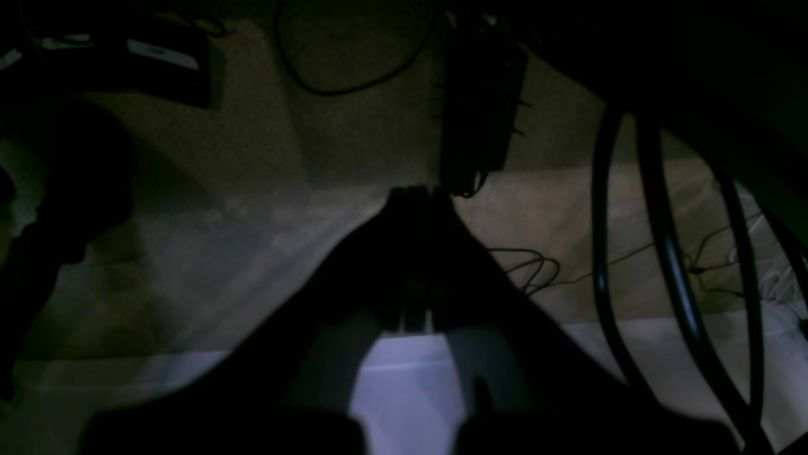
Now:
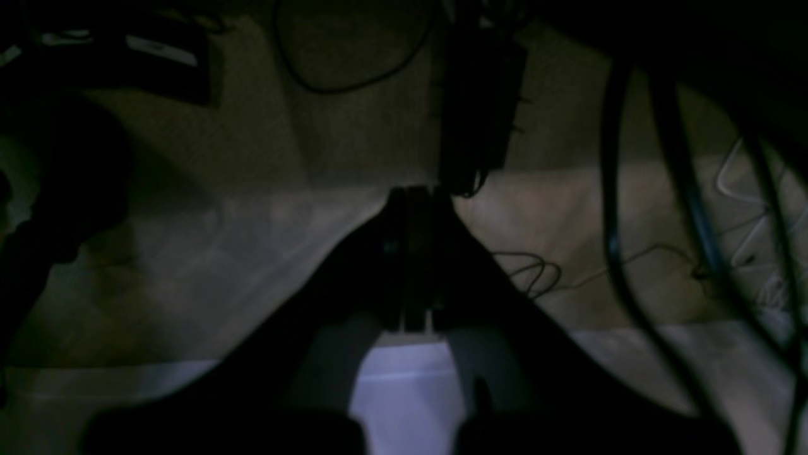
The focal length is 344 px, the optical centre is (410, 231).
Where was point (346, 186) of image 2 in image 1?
[348, 186]
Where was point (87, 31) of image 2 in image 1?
[88, 36]
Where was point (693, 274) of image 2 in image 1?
[691, 268]
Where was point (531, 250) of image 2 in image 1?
[531, 246]
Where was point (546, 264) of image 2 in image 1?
[545, 260]
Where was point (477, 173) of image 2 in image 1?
[477, 173]
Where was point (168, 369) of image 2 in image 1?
[174, 360]
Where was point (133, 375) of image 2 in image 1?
[141, 366]
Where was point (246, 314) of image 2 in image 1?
[250, 308]
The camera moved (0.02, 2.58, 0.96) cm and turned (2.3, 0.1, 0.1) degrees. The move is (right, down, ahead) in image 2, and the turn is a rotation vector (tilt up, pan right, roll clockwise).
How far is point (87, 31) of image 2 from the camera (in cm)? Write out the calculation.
Same point in image 1: (88, 36)
Lens distortion: too large to triangulate
Estimated depth ≈ 46.3 cm
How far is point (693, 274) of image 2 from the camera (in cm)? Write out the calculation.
Same point in image 1: (691, 268)
Lens distortion: small
Corrected for the turn = (691, 268) rotated by (-2.3, -0.1, -0.1) degrees = (692, 281)
Parallax in y = 281 - 274 = 7 px, too small to triangulate
Estimated depth ≈ 94.5 cm
